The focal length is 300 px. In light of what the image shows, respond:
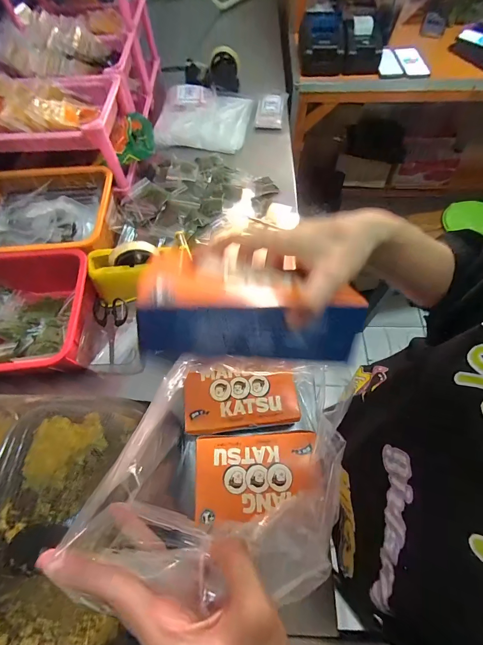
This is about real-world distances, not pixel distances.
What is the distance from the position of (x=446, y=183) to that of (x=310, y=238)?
180.1cm

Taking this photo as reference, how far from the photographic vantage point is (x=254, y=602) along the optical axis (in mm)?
165

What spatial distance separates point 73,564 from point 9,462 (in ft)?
1.144

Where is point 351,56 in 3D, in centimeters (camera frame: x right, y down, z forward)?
(36.3, -87.9, 99.3)

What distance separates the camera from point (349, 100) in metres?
1.014

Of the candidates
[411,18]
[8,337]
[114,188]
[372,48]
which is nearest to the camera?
[8,337]

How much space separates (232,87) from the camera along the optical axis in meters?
0.946

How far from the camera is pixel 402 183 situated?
1532mm

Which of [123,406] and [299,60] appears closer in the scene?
[123,406]

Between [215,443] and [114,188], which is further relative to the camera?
[114,188]

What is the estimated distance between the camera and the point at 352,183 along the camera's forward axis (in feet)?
4.823

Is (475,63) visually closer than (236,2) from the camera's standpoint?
Yes

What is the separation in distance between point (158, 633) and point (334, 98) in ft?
4.280

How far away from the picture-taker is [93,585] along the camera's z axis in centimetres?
17.0

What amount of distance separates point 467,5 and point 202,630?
187.9cm

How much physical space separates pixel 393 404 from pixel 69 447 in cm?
44.6

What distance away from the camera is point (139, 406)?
0.450 m

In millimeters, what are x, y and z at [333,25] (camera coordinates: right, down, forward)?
(302, -971, 983)

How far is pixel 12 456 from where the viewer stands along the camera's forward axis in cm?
43.6

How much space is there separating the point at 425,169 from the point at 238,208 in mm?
1329

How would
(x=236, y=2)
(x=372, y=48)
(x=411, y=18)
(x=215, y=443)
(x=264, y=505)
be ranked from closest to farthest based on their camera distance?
(x=264, y=505), (x=215, y=443), (x=372, y=48), (x=411, y=18), (x=236, y=2)

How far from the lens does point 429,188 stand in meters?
1.578

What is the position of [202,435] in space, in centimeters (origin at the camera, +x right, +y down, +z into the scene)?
(-5.8, 16.8, 44.7)
